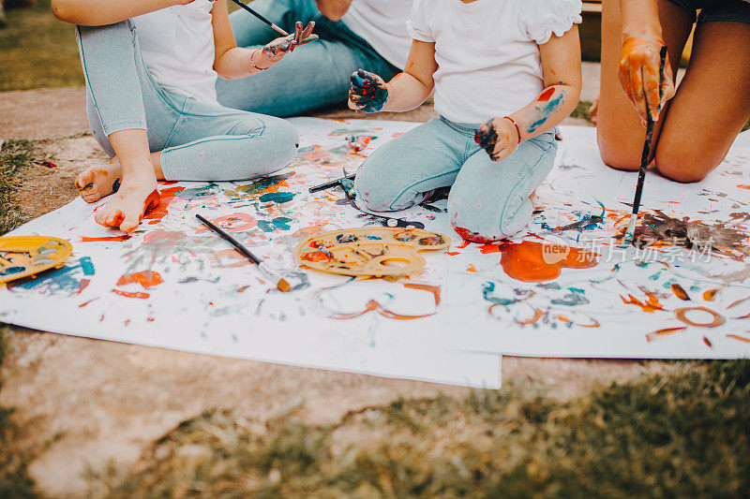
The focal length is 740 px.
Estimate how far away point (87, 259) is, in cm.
98.7
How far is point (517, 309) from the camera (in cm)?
90.4
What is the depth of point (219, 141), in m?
1.21
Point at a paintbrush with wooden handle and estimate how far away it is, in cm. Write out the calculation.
Pixel: (643, 163)
Endpoints: (628, 245), (666, 47)
Apparent size = √((666 − 628)² + (245 − 47)²) = 202 px
Actual size ≈ 28.7 cm
Depth = focal length × actual size / apparent size = 740 × 28.7 / 202 = 105.1 cm
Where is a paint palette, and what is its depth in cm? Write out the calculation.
Pixel: (369, 250)
Endpoints: (294, 254), (450, 242)
Apparent size = √((450 − 294)² + (254 − 242)²) = 156 px
Actual size ≈ 21.4 cm
Depth = focal length × actual size / apparent size = 740 × 21.4 / 156 = 101.5 cm
